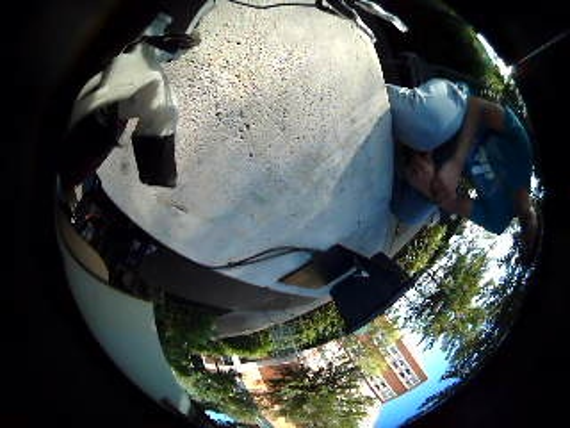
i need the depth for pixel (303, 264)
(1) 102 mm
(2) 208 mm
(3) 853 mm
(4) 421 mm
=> 4
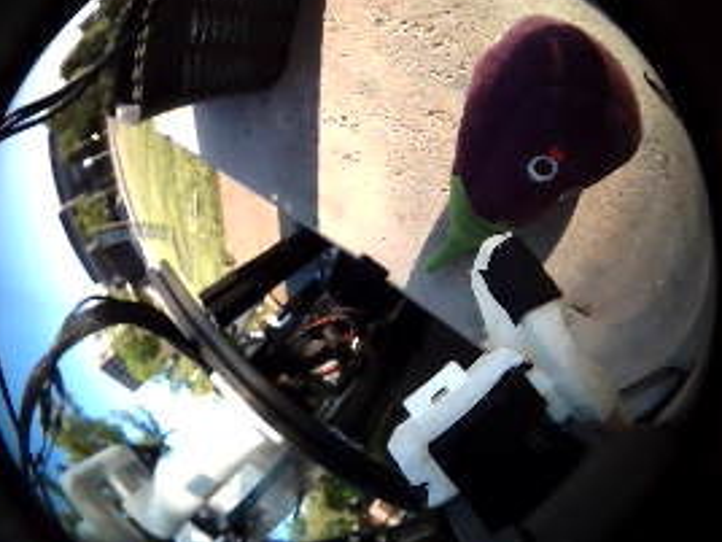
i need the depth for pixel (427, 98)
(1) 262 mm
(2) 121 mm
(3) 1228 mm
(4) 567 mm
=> 2
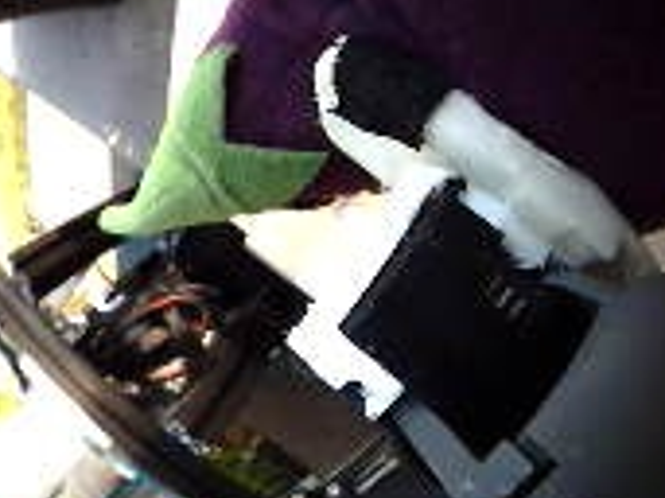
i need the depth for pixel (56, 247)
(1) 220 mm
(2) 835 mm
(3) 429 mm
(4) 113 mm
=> 1
